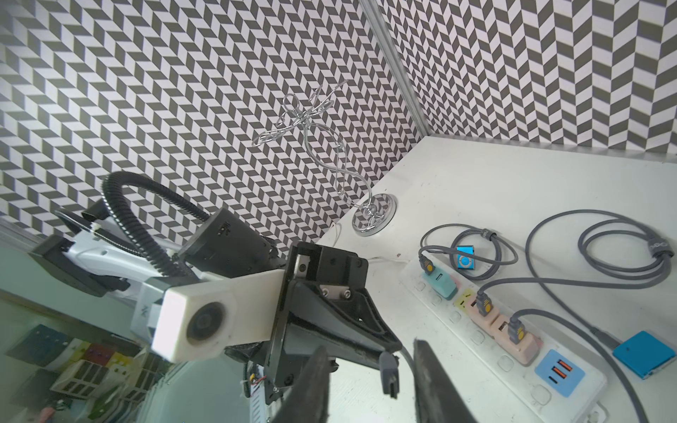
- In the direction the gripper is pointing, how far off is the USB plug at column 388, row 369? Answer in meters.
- Roughly 0.010 m ahead of the tips.
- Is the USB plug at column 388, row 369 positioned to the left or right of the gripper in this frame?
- Hmm, right.
